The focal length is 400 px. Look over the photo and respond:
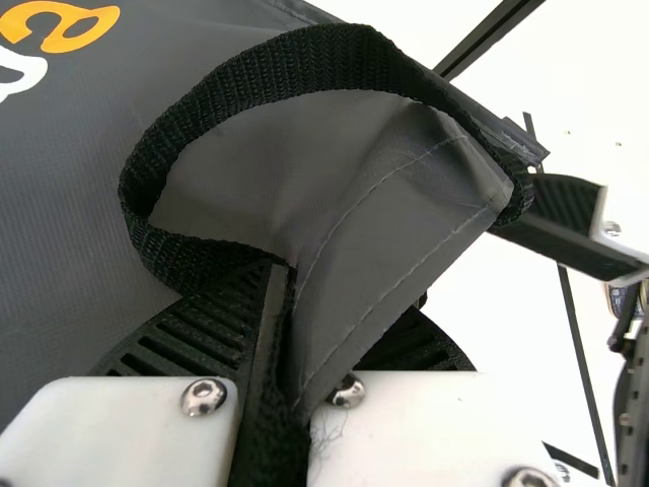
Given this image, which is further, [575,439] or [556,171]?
[556,171]

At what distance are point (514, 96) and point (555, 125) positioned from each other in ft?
0.368

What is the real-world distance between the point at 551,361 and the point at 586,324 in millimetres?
93

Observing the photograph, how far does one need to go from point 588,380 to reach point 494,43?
1.392ft

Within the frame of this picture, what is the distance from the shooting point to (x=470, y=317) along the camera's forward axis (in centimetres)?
43.8

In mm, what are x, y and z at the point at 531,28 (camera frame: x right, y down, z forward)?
(223, -224, 421)

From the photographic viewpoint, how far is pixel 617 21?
16.53 inches

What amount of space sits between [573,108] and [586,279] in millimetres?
257

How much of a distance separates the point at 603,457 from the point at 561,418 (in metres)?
0.078

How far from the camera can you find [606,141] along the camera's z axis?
2.172 feet

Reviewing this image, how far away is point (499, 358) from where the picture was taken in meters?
0.440

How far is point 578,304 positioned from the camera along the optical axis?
52.1 centimetres

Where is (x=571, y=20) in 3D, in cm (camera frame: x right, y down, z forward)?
(26.1, -22.9, 41.4)

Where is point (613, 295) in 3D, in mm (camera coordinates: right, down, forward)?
(398, 81, 540)

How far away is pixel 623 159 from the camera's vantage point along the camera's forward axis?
0.670m

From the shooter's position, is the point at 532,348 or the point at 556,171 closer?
the point at 532,348

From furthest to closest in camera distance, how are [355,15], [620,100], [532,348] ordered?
[620,100] > [532,348] > [355,15]

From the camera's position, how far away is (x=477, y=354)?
0.428 metres

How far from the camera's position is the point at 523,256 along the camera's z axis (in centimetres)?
50.0

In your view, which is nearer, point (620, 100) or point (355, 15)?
point (355, 15)

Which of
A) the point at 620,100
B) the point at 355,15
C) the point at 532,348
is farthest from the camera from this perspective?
the point at 620,100

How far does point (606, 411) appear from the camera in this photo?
490 mm

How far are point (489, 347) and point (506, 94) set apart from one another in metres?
0.342
